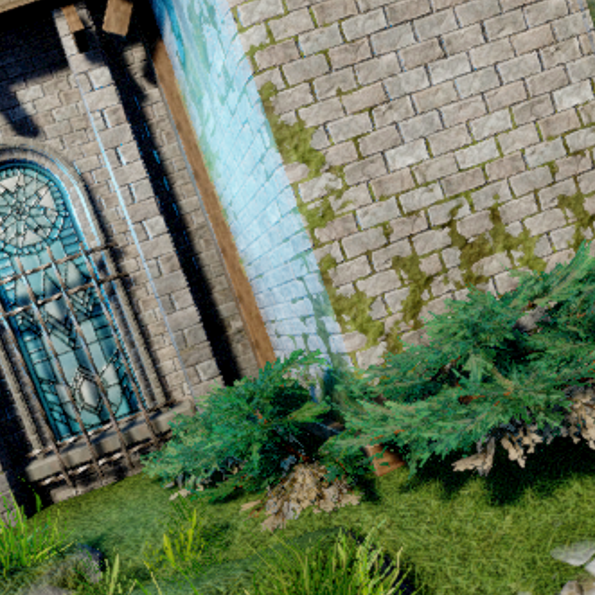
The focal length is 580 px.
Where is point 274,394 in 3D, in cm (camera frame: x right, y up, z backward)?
(-25, -95, -554)

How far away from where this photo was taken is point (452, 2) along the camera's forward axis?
555 cm

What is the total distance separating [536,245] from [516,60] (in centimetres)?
160

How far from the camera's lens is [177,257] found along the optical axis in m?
7.28

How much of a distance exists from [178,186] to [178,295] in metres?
1.56

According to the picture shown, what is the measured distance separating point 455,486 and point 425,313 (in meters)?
1.50

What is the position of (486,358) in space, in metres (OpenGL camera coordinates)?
(1.21, -0.43, -4.10)

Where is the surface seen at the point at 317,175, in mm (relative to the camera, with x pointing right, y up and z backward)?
(120, 1004, -5119)

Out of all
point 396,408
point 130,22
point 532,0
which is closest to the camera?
point 396,408

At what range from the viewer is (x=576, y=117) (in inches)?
228

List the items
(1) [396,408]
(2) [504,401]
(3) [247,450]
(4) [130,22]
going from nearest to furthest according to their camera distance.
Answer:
(2) [504,401] → (1) [396,408] → (3) [247,450] → (4) [130,22]

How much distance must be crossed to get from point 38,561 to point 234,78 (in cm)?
472

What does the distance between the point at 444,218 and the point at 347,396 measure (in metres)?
1.77

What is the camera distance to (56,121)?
24.2ft

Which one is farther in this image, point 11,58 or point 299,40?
point 11,58

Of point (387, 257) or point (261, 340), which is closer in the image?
point (387, 257)

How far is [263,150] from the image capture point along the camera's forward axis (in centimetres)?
533

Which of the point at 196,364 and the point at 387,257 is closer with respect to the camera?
the point at 387,257

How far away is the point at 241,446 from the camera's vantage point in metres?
5.01

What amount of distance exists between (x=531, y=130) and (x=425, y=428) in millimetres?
3166

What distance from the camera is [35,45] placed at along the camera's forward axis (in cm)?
739

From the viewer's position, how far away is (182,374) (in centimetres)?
761

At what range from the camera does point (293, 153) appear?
508cm
